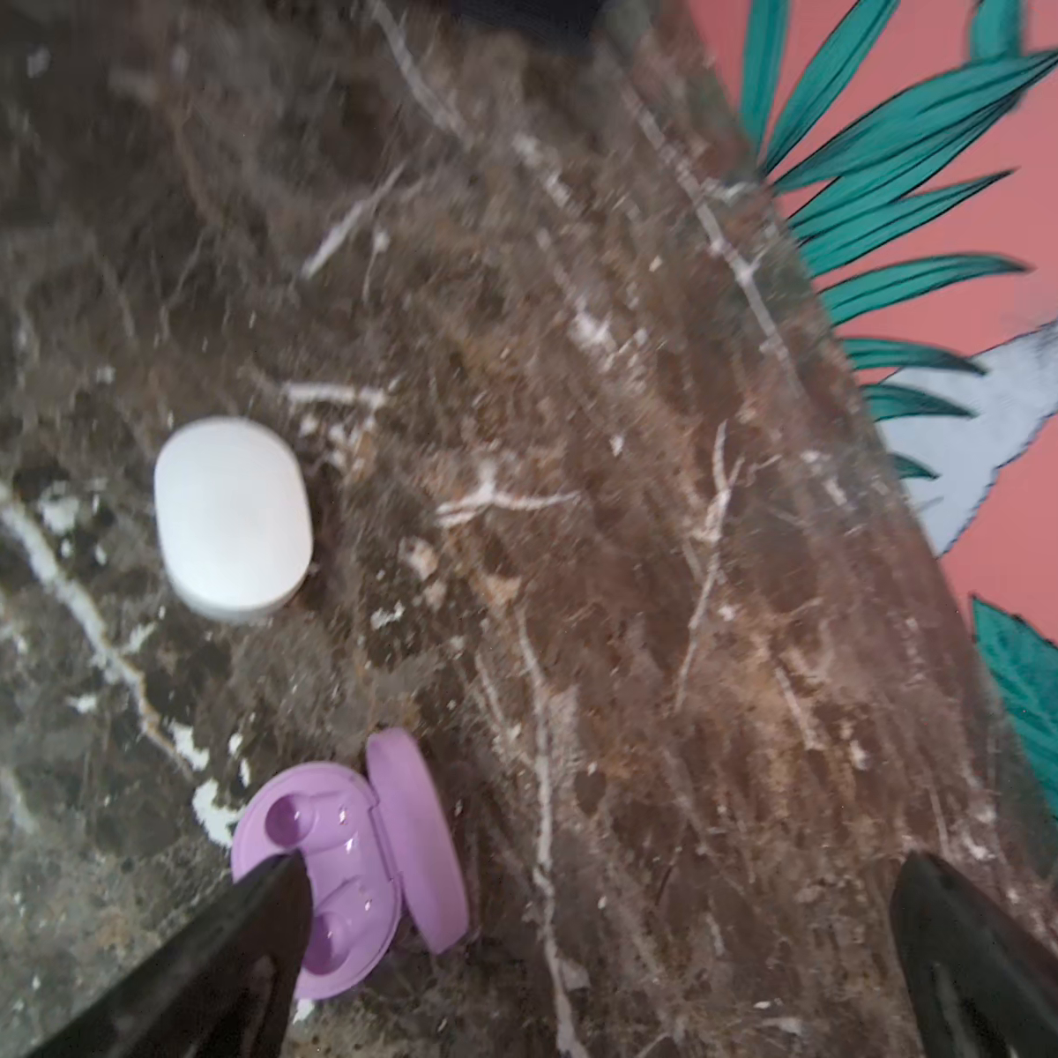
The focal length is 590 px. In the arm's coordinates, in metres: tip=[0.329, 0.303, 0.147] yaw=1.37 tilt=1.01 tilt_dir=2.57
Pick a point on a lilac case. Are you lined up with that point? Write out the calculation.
Lilac case: at (354, 843)
Going straight down, the gripper lands at: (435, 872)
Gap right in the image ~ -0.016 m
Gap up in the image ~ 0.007 m
Image right, in the arm's axes = (cos(yaw), sin(yaw)) = (cos(1.37), sin(1.37)) = (0.199, 0.980)
Image up, in the arm's axes = (-sin(yaw), cos(yaw)) = (-0.980, 0.199)
Move = gap right * image right + gap up * image up = -0.016 * (0.199, 0.980) + 0.007 * (-0.980, 0.199) = (-0.010, -0.014) m
New position = tip + move = (0.329, 0.303) + (-0.010, -0.014) = (0.319, 0.289) m
Distance to move = sqrt((-0.010)**2 + (-0.014)**2) = 0.017 m
Lined up (within 0.02 m)? 0.017 < 0.02, so yes
